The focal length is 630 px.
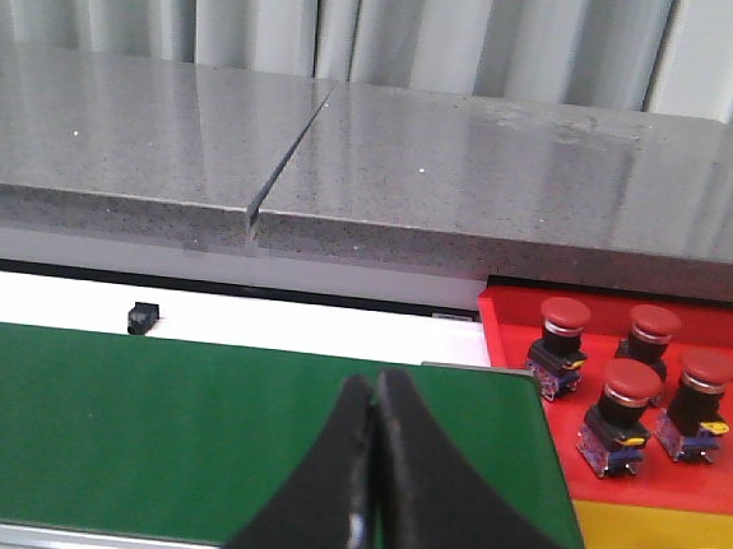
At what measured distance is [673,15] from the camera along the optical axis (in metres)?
1.044

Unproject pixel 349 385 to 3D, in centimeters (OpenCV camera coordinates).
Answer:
(-0.3, 1.9, 11.1)

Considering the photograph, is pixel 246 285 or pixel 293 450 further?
pixel 246 285

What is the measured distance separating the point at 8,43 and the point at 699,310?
112.2 centimetres

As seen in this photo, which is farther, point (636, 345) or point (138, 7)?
point (138, 7)

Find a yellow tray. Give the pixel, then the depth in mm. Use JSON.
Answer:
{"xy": [654, 531], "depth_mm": 378}

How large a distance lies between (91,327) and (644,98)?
997 millimetres

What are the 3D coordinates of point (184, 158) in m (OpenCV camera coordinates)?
(-0.189, -0.120, 0.648)

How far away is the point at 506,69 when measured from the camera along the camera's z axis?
110.6 centimetres

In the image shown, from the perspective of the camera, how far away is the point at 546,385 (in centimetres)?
49.8

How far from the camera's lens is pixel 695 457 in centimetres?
44.7

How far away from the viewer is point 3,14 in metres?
1.065

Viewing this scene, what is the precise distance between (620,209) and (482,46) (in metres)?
0.562

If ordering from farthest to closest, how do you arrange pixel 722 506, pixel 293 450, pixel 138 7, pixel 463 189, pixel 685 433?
pixel 138 7
pixel 463 189
pixel 685 433
pixel 722 506
pixel 293 450

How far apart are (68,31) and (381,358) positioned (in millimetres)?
913

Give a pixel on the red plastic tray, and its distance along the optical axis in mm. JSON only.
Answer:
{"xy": [514, 342], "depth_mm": 573}

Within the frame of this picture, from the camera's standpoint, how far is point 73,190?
21.64 inches

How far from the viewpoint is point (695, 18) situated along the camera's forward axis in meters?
1.022

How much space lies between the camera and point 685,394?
1.434 ft
